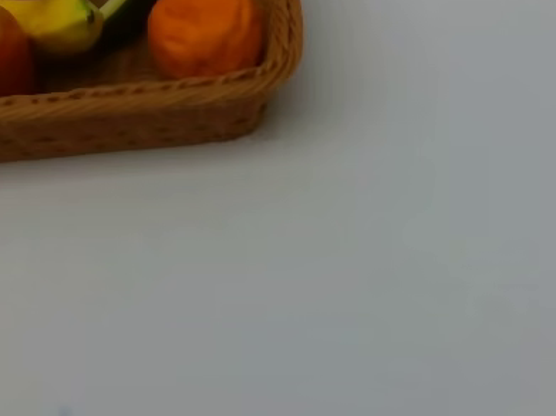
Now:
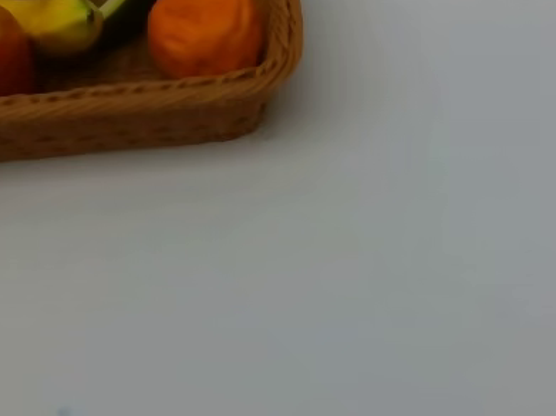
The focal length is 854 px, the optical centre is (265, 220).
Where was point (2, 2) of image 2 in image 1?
[2, 2]
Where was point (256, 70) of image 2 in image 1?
[256, 70]
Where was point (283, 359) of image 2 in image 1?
[283, 360]
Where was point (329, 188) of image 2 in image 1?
[329, 188]
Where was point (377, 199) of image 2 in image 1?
[377, 200]
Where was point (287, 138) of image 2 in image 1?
[288, 138]
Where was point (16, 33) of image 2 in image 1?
[16, 33]
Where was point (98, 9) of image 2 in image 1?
[99, 9]
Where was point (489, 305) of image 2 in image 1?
[489, 306]
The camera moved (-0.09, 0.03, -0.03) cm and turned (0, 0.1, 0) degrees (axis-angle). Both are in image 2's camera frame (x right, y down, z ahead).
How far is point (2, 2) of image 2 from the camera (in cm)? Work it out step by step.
Same point in image 1: (2, 2)
Lens distortion: small
Without the rotation = (2, 2) rotated by (0, -0.1, 0) degrees = (0, 2)
Parallax in x = 0 − 2 = -2 px, too small to triangulate
Depth by eye ≈ 57.5 cm
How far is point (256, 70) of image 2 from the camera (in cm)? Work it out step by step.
Same point in image 1: (256, 70)
Lens distortion: small
Without the rotation = (256, 70) rotated by (0, -0.1, 0) degrees = (255, 70)
Parallax in x = 255 − 256 = -1 px, too small to triangulate
Depth by eye ≈ 48.3 cm
